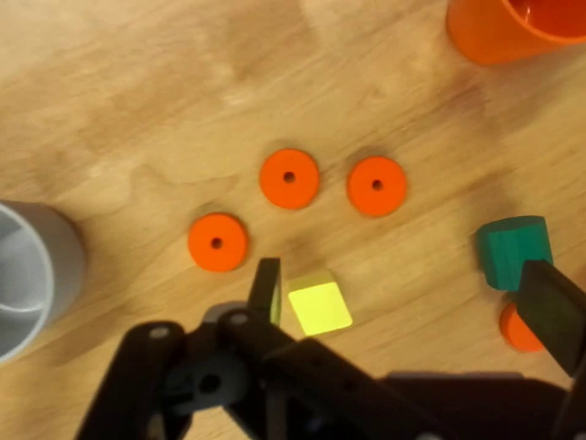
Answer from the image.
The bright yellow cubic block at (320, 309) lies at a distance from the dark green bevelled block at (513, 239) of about 12 cm.
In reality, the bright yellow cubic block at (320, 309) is 3 cm wide.
